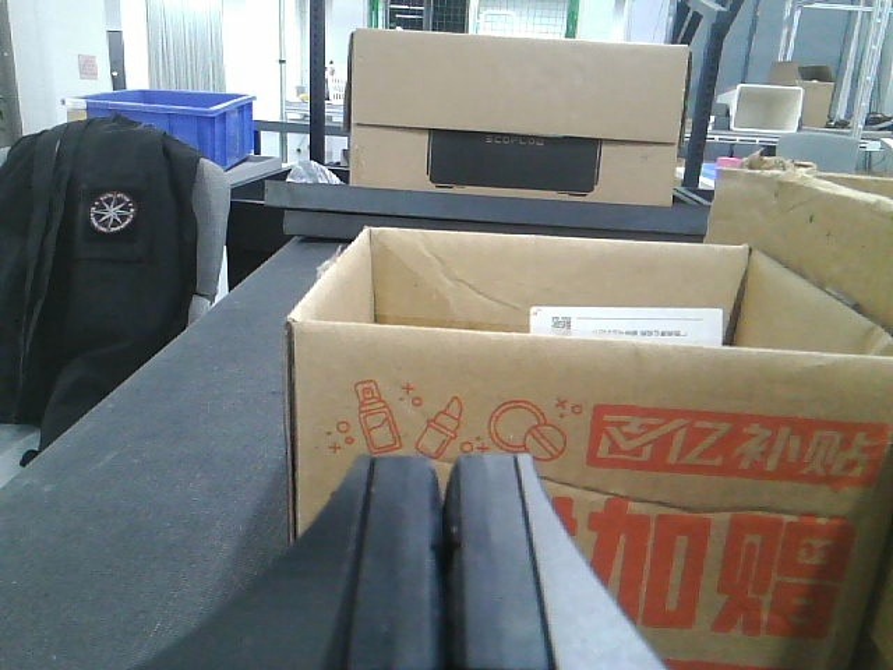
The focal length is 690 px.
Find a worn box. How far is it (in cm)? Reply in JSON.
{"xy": [565, 119], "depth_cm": 95.4}
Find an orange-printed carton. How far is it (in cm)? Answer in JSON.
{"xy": [717, 478], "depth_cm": 22.3}
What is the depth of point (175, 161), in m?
1.21
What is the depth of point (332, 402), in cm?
23.3
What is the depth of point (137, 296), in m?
1.20
